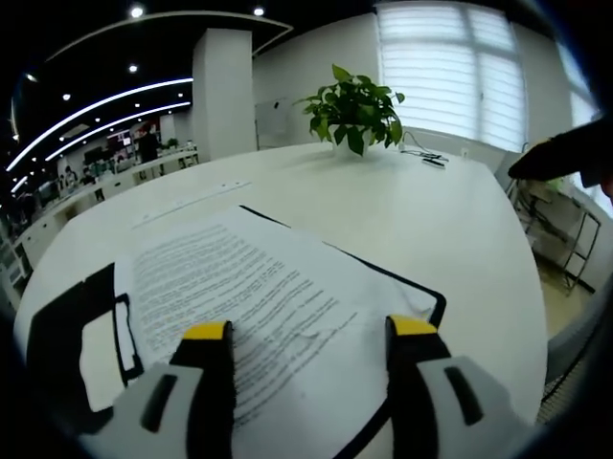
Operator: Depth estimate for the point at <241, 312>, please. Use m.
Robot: In camera coordinates, the point at <241, 312> has a depth of 0.126 meters.
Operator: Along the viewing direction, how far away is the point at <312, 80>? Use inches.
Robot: Seen from the camera, the point at <312, 80> lies at a depth of 93.6 inches.
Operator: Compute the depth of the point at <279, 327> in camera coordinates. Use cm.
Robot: The range from the camera to the point at <279, 327> is 11.6 centimeters.
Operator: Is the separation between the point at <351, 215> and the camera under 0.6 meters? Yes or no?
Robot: yes
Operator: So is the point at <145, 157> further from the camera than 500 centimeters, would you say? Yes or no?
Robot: no
